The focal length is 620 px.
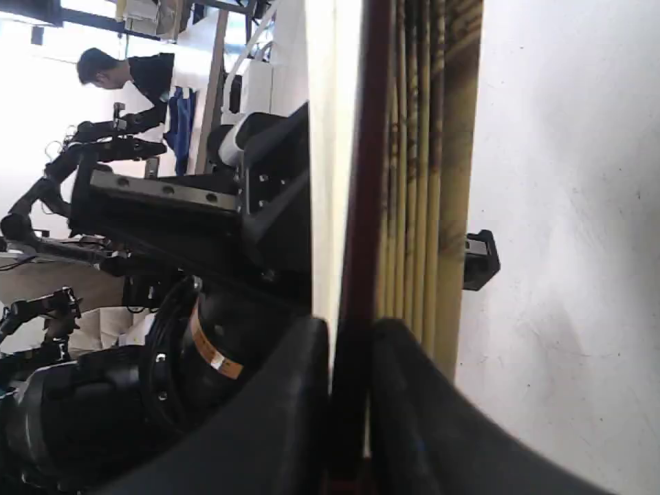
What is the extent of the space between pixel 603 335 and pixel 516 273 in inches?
2.50

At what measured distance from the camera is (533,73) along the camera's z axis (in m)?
0.307

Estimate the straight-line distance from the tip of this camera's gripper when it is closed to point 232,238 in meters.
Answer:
0.132

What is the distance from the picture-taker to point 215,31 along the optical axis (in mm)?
1628

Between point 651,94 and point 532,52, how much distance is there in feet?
0.280

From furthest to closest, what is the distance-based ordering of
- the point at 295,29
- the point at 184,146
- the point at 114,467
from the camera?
1. the point at 184,146
2. the point at 295,29
3. the point at 114,467

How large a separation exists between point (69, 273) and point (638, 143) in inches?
80.22

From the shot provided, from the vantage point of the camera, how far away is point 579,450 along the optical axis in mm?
259

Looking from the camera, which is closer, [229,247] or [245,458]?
[245,458]

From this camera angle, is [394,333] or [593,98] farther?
[593,98]

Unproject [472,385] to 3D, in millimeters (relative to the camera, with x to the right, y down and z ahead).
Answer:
(76, 73, 336)

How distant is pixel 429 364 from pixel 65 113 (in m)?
4.083

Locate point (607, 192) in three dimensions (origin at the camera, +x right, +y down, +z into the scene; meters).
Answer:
(0.114, -0.022, 0.254)

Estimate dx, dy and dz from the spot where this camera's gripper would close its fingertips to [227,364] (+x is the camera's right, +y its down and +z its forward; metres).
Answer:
(-0.048, 0.028, 0.152)

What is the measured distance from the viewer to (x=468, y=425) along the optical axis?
0.258ft

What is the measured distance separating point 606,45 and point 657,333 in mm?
121

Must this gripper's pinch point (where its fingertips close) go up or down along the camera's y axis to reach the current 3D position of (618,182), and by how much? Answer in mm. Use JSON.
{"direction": "up", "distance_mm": 49}

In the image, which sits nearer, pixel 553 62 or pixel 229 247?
pixel 229 247

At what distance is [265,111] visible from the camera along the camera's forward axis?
2.781ft

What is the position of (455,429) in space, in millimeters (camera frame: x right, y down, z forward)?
(15, 22, 77)

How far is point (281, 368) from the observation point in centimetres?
9.5

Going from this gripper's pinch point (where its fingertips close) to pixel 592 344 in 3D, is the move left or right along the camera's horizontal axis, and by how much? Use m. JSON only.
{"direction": "right", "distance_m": 0.103}

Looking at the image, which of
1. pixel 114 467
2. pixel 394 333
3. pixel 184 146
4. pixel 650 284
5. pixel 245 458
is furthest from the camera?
pixel 184 146

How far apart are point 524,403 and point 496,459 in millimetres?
241

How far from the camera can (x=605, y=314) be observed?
251mm

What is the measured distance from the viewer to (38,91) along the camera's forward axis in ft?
12.417

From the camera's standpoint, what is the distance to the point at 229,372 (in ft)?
0.905
